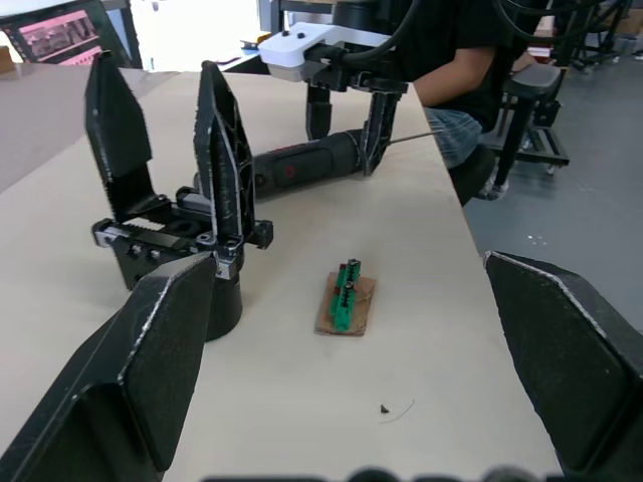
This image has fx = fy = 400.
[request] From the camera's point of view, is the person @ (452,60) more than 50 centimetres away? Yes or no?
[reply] yes
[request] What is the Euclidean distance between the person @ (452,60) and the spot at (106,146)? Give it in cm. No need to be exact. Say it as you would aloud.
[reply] ninety-seven centimetres
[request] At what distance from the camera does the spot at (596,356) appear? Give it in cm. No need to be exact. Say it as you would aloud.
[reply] six centimetres
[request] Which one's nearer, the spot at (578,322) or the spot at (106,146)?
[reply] the spot at (578,322)
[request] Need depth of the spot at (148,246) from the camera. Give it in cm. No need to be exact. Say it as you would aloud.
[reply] eighteen centimetres
